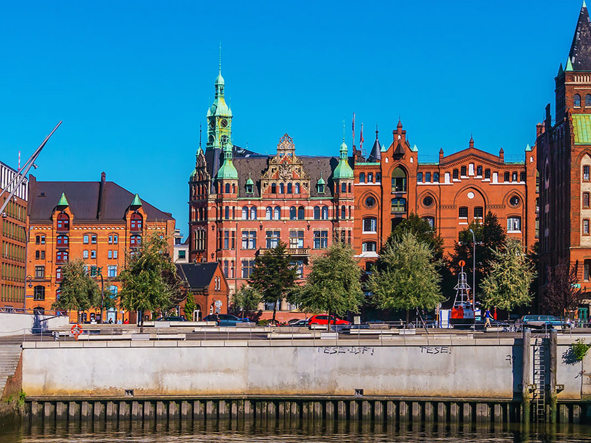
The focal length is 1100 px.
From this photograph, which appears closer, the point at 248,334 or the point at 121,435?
the point at 121,435

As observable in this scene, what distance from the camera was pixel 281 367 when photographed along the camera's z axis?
221 ft

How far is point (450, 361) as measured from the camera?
66.4m

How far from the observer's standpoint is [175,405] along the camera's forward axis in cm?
6640

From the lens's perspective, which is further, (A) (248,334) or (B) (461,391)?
(A) (248,334)

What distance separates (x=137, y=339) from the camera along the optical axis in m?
69.1

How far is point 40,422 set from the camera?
64718 millimetres

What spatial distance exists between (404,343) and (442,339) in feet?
7.77

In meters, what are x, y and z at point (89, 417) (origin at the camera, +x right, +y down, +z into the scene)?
(-12.27, 11.66, 65.80)

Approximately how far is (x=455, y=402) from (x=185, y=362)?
1642cm

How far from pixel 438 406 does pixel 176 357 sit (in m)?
16.1

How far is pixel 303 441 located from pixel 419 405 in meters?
10.4

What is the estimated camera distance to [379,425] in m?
64.0

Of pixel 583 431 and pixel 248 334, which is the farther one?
pixel 248 334

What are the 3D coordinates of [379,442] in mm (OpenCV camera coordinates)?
(4427, 11626, 57901)

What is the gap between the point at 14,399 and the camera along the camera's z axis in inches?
2522

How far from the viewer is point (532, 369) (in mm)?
66021

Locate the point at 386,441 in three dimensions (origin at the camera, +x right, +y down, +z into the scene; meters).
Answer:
(4.79, 11.65, 58.14)

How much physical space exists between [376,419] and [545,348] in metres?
11.1

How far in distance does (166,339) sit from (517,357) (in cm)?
2175

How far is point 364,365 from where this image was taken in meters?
67.1
